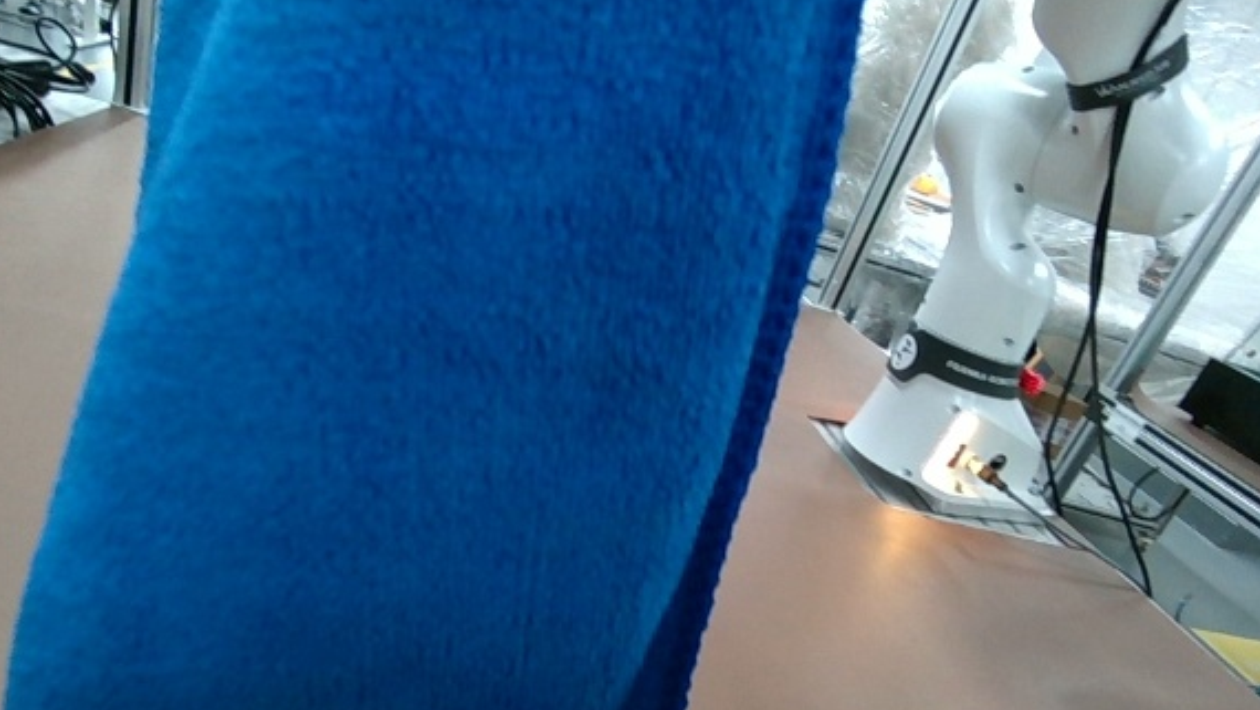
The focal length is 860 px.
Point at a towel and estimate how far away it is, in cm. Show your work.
Location: (427, 397)
Edges: (98, 350), (742, 497)
Apparent size = √((742 − 98)² + (497 − 350)²) = 661 px
Physical size ≈ 10.1 cm
Depth = focal length × physical size / apparent size = 860 × 10.1 / 661 = 13.1 cm
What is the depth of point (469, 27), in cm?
11.5
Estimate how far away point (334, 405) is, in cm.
12.6
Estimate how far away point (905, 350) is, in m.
0.871
